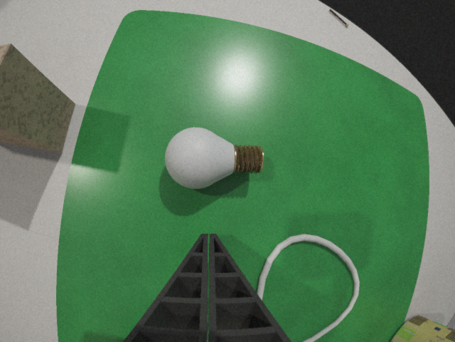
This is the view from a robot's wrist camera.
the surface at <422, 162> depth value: 0.18 m.
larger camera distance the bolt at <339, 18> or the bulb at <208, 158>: The bolt.
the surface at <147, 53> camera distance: 0.15 m.
